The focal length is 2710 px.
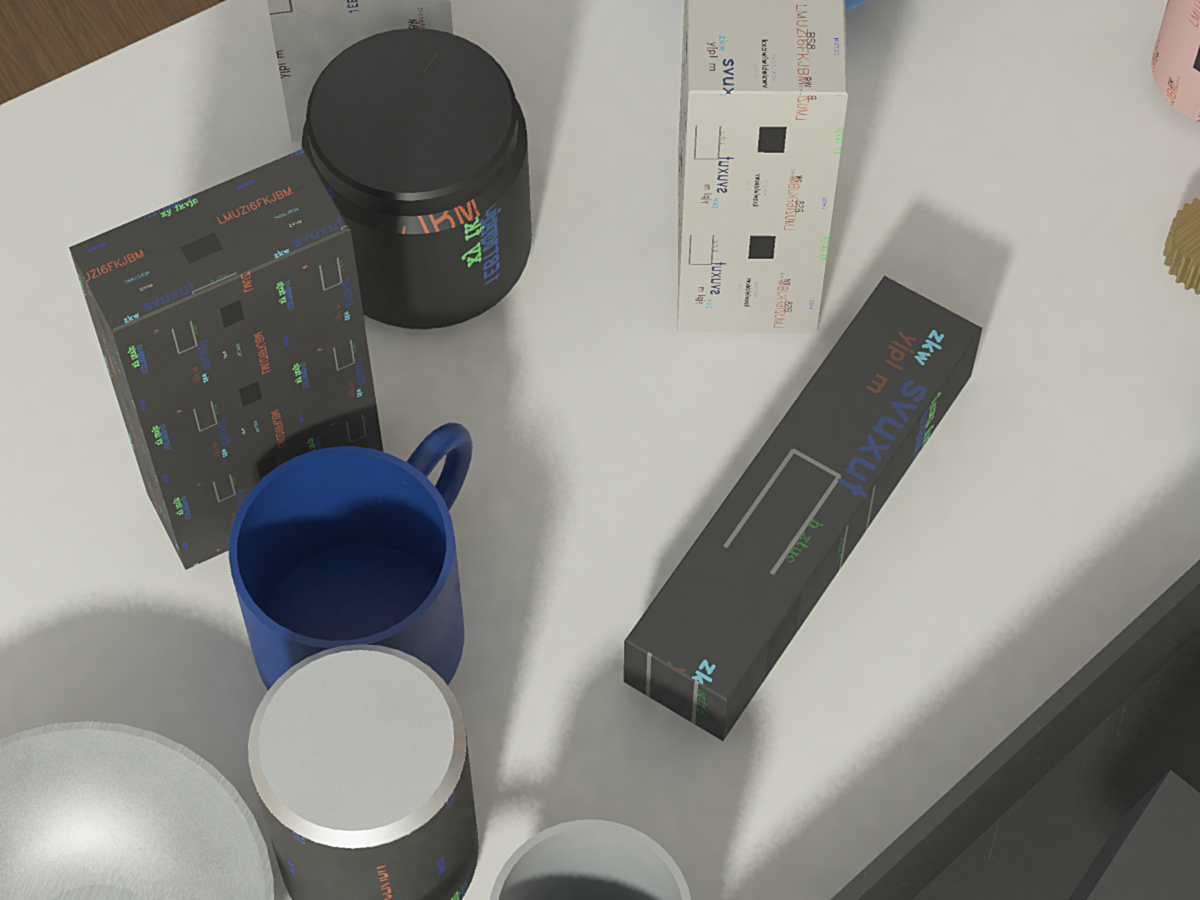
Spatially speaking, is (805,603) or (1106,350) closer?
(805,603)

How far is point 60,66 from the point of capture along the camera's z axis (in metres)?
2.126

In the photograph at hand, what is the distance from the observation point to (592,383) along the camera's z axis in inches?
43.61

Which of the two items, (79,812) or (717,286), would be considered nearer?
(79,812)

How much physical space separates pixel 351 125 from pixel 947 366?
0.251 meters

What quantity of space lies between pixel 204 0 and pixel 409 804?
4.479 ft

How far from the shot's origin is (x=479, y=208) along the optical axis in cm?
105.5

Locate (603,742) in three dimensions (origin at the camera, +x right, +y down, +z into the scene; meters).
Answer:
(0.001, 0.111, 1.032)

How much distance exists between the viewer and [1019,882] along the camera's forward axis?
100.2 centimetres

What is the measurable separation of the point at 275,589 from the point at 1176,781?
354mm

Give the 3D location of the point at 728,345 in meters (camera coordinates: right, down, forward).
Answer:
(0.053, -0.043, 1.116)

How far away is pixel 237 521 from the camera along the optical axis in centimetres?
98.9

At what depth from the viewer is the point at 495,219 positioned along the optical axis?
3.500 ft

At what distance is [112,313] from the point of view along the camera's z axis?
0.911 metres

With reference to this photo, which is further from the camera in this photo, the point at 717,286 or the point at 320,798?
the point at 717,286

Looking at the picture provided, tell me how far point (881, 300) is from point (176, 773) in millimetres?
334

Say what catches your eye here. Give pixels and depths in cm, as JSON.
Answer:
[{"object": "jar", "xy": [424, 174], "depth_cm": 104.0}, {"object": "mug", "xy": [353, 555], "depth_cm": 106.6}]

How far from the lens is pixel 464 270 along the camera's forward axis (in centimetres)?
108.2
